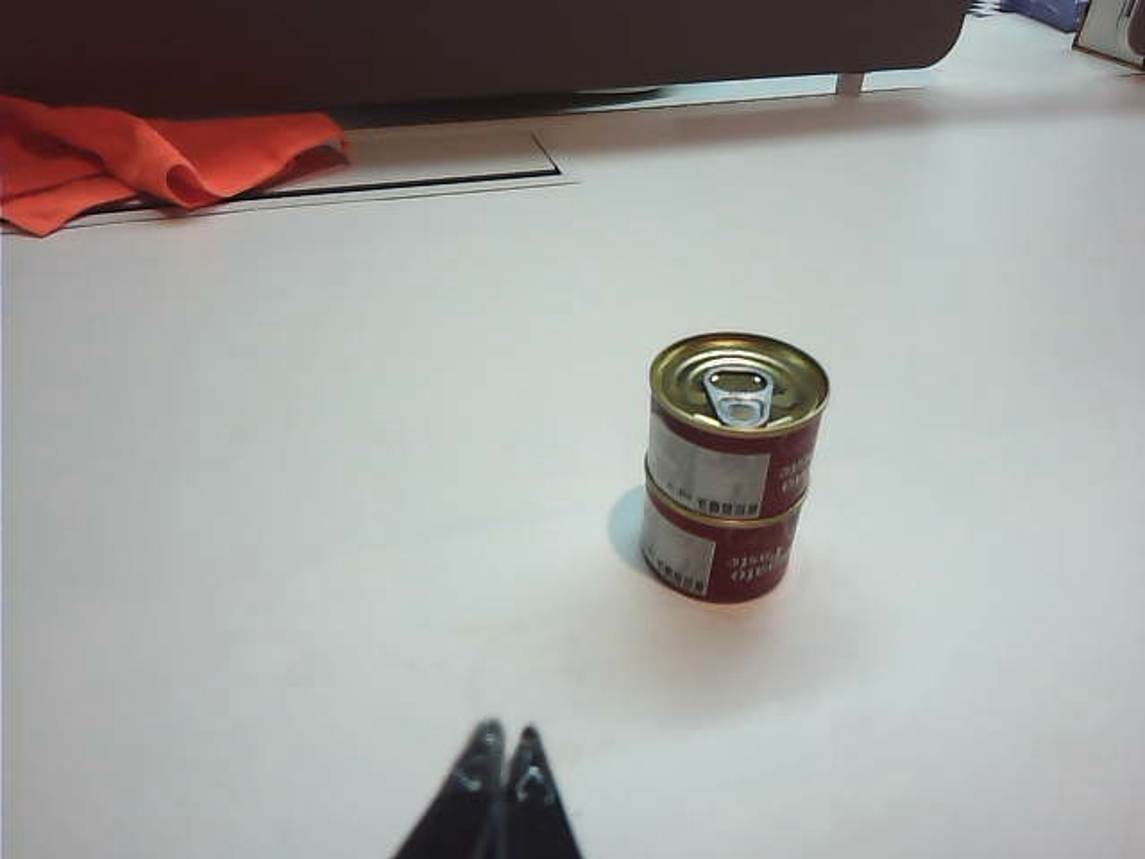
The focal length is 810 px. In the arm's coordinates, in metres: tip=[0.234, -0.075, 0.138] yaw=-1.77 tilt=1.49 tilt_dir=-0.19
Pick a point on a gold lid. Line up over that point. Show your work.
Gold lid: at (741, 385)
Spot straight below the gripper: below the image
Error right in the image ≈ 0.053 m
Error up in the image ≈ 0.151 m
Image right, in the arm's axes = (cos(yaw), sin(yaw)) = (cos(-1.77), sin(-1.77)) = (-0.198, -0.980)
Image up, in the arm's axes = (-sin(yaw), cos(yaw)) = (0.980, -0.198)
Move = error right × image right + error up × image up = 0.053 × (-0.198, -0.980) + 0.151 × (0.980, -0.198) = (0.137, -0.082) m
New position = tip + move = (0.234, -0.075) + (0.137, -0.082) = (0.371, -0.157) m
Distance to move = √(0.137² + (-0.082)²) = 0.160 m
Lined up before the move (within 0.02 m)? 0.160 ≥ 0.02, so no
